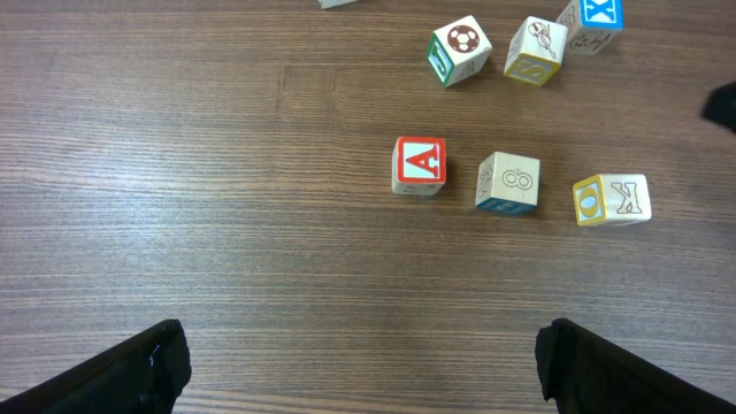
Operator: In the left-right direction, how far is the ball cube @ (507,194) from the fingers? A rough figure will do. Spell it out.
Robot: Eight centimetres right.
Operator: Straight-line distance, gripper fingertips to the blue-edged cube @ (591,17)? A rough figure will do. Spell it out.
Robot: Twenty-eight centimetres.
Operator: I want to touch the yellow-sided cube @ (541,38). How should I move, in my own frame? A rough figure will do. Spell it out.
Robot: Twelve centimetres right, six centimetres up and twenty centimetres forward.
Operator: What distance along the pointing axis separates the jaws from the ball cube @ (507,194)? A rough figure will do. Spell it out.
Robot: Fourteen centimetres.
